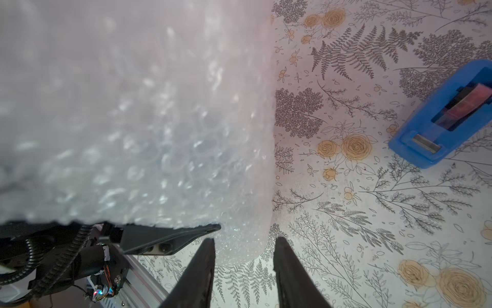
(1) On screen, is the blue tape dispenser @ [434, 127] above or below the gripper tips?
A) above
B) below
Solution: A
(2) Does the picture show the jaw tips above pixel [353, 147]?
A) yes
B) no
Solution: B
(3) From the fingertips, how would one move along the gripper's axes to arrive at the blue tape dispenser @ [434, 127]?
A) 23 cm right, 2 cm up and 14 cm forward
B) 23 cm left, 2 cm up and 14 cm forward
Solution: A
